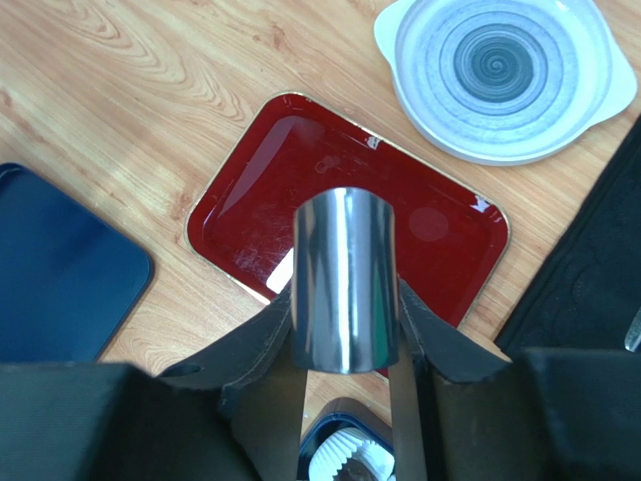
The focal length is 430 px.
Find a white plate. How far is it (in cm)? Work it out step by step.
Location: (513, 72)
Endpoints: (394, 82), (636, 82)
Size in pixels = 636 - 394 = 242 px
Real size ≈ 19.9 cm
Distance from the camera = focal length × real size / size in pixels = 430 × 19.9 / 242 = 35.4 cm
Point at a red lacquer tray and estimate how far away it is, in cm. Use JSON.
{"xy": [302, 154], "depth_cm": 38.3}
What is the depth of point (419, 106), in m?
0.375
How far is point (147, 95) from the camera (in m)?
0.406
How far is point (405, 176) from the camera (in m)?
0.374
